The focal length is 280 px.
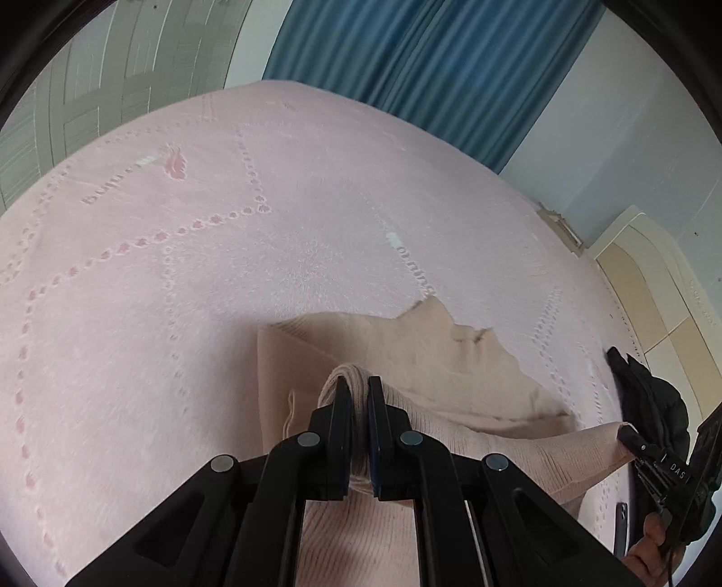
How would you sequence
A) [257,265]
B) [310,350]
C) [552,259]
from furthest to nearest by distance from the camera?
[552,259] > [257,265] > [310,350]

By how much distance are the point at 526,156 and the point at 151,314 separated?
2329mm

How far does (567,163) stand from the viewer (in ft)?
4.845

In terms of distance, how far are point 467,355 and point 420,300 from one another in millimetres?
94

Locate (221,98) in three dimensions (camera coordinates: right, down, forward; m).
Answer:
(-0.430, -0.682, 0.606)

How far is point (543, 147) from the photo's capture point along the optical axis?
4.822 feet

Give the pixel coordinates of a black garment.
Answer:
(650, 393)

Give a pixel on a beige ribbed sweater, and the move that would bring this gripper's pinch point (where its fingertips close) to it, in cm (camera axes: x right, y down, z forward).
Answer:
(406, 356), offset (4.9, 0.8, 13.7)

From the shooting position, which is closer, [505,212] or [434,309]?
[434,309]

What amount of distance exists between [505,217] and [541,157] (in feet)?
4.924

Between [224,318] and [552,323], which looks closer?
[224,318]

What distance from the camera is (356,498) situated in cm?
15.4

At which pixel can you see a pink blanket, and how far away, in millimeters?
(180, 270), 240 millimeters

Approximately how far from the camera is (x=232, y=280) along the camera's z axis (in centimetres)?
25.9

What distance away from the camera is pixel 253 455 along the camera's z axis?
6.94 inches

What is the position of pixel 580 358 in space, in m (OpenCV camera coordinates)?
(0.507, 0.103, 0.471)

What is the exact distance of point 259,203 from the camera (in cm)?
34.3

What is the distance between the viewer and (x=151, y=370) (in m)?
0.176

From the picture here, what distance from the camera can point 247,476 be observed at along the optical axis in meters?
0.064

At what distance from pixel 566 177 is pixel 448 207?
197.5 centimetres
